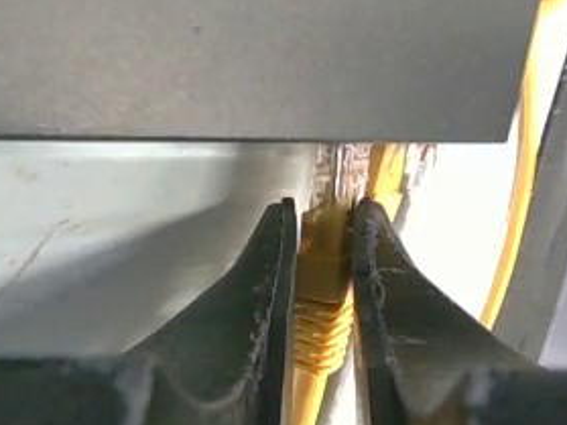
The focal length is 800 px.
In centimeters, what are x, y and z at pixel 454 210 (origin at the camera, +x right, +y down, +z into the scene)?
(5.5, -0.1, 25.6)

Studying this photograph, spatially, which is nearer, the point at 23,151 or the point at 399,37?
the point at 23,151

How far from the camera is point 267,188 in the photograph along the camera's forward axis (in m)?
0.157

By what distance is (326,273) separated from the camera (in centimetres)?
14.4

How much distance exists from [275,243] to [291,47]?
3.3 centimetres

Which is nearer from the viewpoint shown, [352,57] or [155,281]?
[352,57]

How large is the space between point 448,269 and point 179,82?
19.8 centimetres

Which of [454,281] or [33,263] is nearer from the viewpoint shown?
[33,263]

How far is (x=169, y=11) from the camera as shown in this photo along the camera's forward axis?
0.269ft

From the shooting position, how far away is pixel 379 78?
0.415ft

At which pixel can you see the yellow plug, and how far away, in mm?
[322,297], 144 mm

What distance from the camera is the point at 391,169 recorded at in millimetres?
157

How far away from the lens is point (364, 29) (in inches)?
4.61

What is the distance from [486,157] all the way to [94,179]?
17.9 cm

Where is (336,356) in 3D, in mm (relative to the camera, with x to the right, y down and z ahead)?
(10, 26, 147)

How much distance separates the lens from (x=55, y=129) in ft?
0.244

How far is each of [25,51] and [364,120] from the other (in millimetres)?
69

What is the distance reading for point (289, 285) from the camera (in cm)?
11.5
